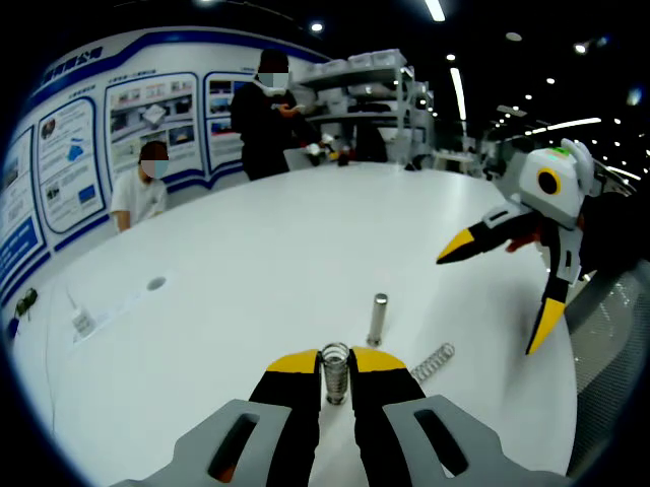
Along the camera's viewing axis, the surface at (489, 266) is 0.29 meters out.
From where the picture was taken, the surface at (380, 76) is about 1.81 meters away.
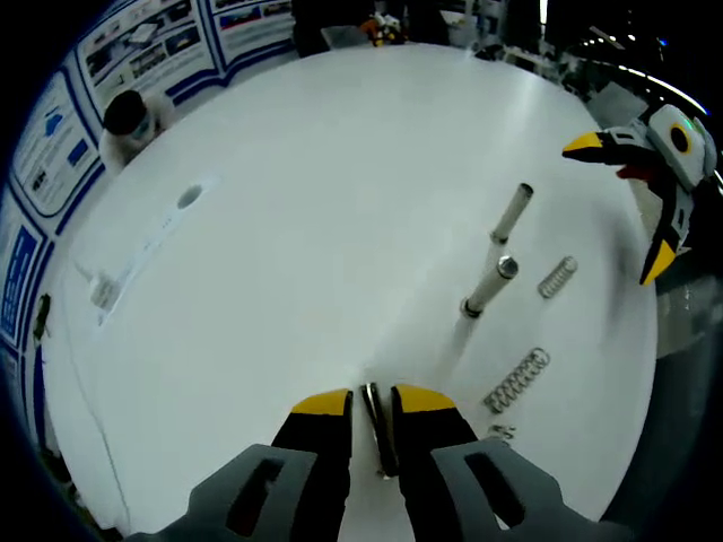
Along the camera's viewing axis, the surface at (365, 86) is 0.37 meters out.
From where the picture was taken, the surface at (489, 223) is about 0.19 meters away.
